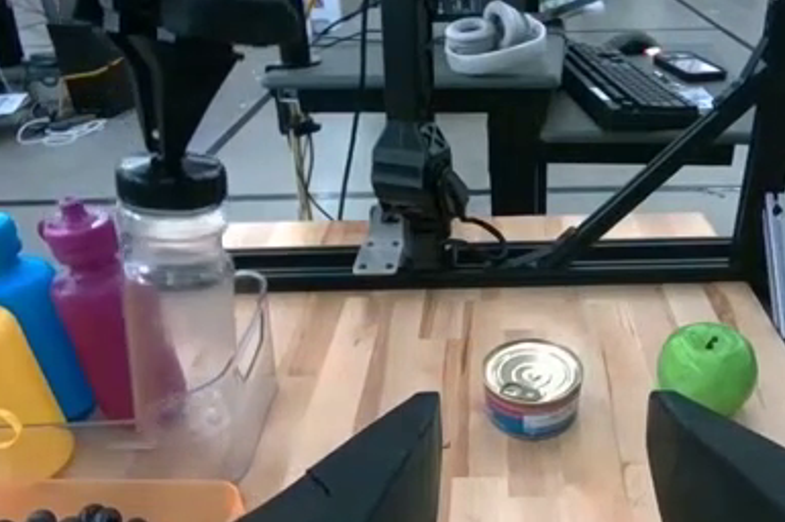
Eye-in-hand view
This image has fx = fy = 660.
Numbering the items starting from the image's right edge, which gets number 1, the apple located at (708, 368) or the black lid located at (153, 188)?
the apple
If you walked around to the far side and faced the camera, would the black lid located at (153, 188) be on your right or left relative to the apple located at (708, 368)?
right
